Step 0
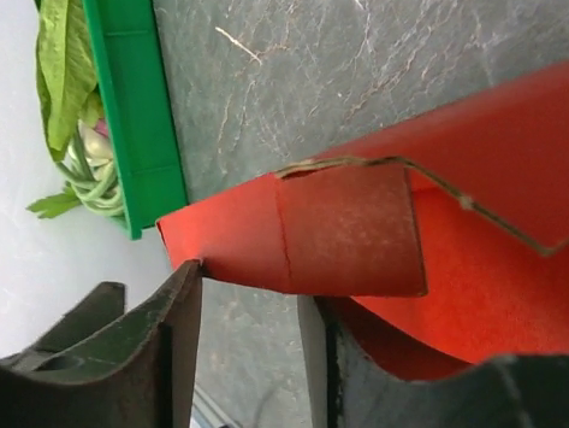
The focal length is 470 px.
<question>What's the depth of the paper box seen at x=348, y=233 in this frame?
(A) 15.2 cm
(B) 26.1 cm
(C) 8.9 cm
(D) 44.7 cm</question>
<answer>C</answer>
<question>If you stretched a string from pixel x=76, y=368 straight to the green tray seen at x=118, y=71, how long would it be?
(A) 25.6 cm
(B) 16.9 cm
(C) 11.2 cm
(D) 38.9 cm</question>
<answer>D</answer>
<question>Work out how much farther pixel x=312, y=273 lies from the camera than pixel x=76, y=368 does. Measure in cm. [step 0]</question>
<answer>2.8 cm</answer>
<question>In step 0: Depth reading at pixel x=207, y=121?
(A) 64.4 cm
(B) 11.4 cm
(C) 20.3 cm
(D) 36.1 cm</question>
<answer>D</answer>
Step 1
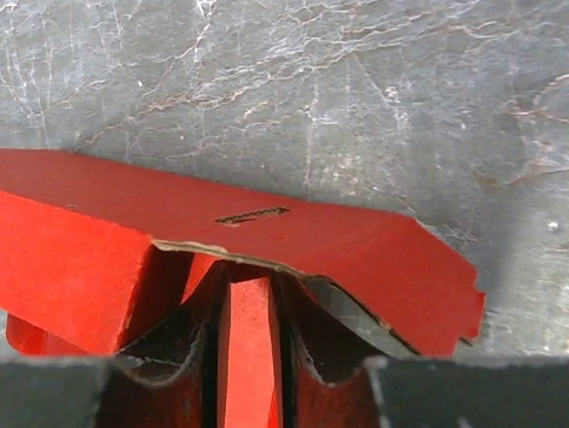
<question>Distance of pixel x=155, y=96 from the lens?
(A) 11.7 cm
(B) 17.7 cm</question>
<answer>B</answer>
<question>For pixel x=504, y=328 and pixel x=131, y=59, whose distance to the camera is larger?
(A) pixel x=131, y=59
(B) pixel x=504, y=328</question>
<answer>A</answer>
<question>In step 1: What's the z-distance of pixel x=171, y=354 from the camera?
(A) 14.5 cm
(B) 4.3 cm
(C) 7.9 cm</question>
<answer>C</answer>
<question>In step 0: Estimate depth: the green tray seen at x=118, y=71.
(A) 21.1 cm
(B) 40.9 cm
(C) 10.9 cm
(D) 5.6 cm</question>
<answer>B</answer>
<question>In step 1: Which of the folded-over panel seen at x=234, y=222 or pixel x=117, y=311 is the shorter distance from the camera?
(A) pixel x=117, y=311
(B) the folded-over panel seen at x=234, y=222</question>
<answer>A</answer>
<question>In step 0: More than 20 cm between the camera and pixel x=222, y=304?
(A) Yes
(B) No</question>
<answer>A</answer>
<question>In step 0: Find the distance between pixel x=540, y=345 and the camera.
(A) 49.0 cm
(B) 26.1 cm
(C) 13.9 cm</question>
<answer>C</answer>
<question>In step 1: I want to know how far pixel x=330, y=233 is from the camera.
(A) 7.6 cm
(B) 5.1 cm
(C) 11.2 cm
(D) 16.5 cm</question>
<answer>C</answer>
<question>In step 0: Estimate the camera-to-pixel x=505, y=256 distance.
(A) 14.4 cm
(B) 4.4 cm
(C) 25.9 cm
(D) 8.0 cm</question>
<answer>A</answer>
